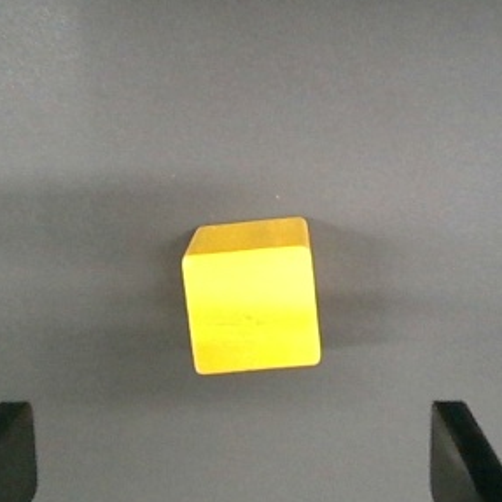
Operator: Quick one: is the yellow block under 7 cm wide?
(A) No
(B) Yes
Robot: (B)
